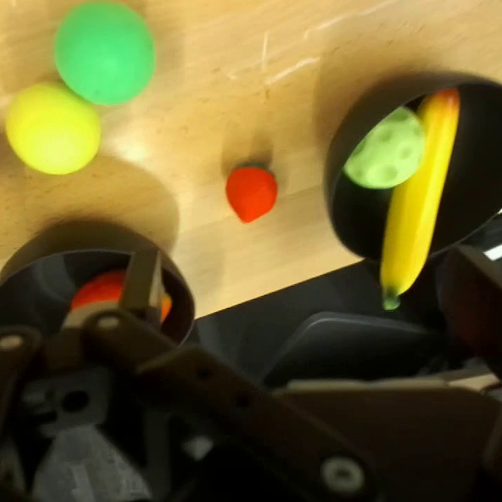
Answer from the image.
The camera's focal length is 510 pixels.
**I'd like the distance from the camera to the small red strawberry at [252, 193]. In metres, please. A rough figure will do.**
Approx. 0.40m.

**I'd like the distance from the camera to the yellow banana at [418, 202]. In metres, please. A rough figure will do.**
Approx. 0.40m.

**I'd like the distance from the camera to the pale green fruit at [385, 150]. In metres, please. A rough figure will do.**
Approx. 0.35m.

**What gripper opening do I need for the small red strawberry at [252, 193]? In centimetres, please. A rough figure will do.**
Approx. 4cm.

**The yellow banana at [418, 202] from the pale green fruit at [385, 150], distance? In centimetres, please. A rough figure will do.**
Approx. 7cm.

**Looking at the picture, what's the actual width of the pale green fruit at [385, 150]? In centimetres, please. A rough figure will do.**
Approx. 6cm.

